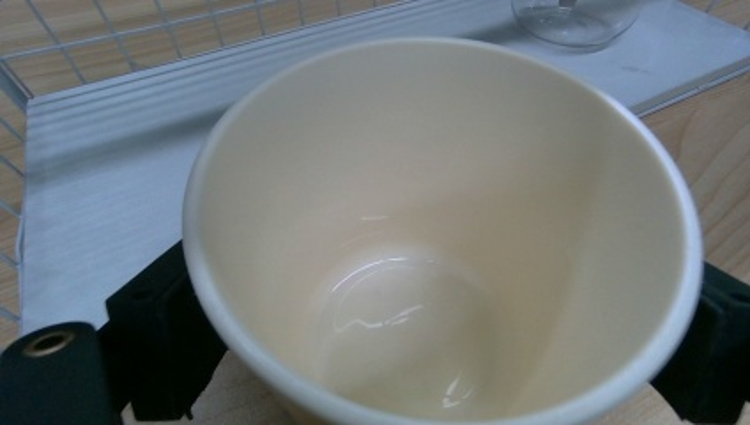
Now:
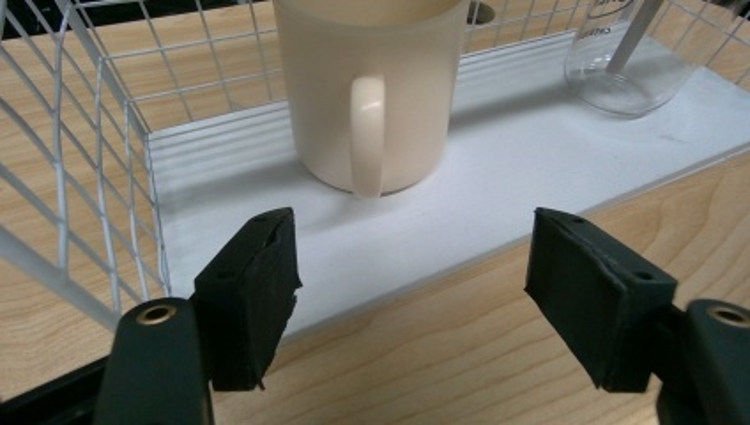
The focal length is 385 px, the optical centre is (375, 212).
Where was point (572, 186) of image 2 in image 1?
hidden
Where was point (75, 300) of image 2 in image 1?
out of view
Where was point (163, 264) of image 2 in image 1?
[21, 241]
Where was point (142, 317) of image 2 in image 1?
on the gripper
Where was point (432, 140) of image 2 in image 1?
hidden
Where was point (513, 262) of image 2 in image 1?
hidden
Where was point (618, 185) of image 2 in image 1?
hidden
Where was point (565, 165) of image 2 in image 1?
hidden
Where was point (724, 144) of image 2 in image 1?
[695, 72]
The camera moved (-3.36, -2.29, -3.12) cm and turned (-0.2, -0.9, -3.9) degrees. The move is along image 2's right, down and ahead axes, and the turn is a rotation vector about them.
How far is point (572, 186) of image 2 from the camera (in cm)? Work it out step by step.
Same point in image 1: hidden, so can't triangulate
Depth ≈ 21.3 cm
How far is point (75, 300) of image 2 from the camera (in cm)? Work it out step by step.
Same point in image 1: out of view, so can't triangulate
Depth ≈ 9.4 cm
